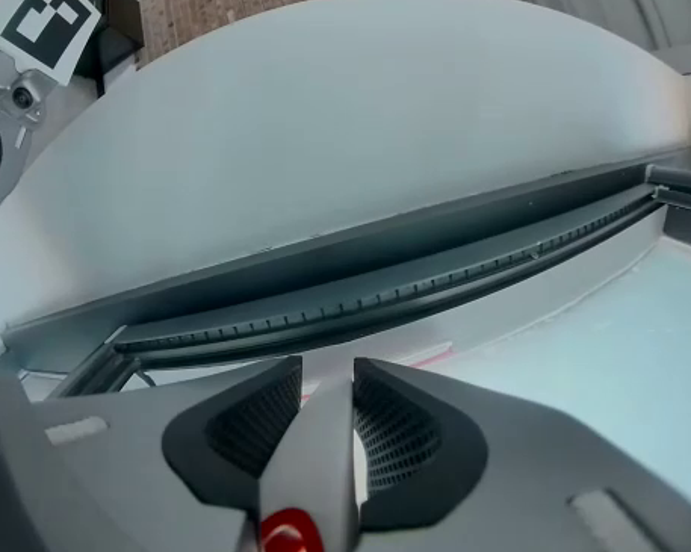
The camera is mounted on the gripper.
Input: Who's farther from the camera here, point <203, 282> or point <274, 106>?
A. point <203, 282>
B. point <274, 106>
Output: A
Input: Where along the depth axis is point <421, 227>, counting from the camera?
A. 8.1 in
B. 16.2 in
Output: A
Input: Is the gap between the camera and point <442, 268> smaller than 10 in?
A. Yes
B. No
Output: A
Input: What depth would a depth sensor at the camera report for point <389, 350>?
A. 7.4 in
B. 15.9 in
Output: A
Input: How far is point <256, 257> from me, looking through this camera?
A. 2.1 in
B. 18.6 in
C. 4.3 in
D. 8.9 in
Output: D
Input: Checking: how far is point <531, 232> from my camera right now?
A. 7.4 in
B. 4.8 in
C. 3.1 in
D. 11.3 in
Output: A
